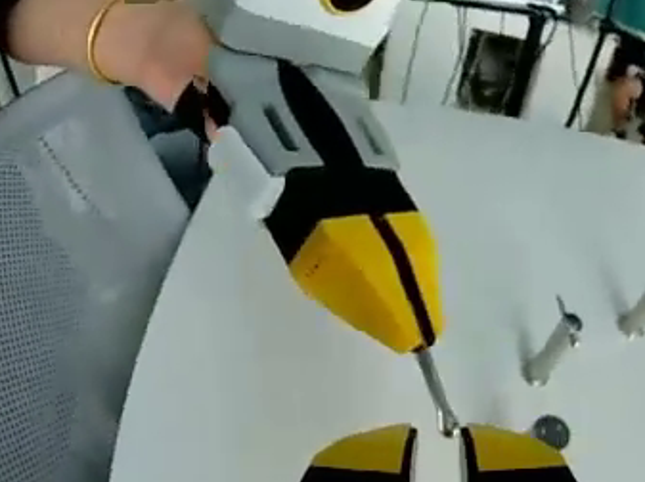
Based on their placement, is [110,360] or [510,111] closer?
[110,360]

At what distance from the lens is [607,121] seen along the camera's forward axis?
175.3 centimetres

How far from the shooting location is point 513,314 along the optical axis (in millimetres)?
272

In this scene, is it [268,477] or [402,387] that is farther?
[402,387]

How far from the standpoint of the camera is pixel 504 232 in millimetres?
343

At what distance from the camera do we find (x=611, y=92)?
1.659 m

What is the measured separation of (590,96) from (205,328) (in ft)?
7.119

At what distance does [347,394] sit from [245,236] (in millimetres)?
163

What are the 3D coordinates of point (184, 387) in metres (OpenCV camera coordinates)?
(-0.090, 0.089, 0.234)

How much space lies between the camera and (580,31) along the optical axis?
1.497 meters

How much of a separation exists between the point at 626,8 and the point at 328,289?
6.127ft

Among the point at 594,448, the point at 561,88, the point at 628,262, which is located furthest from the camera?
the point at 561,88

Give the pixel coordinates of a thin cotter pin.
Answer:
(435, 389)

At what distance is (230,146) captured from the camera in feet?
0.414

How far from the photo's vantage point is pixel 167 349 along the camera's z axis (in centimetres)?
25.5

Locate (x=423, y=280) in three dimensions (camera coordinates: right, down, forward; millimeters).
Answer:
(33, 13, 130)

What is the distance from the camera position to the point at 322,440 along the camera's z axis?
0.688ft
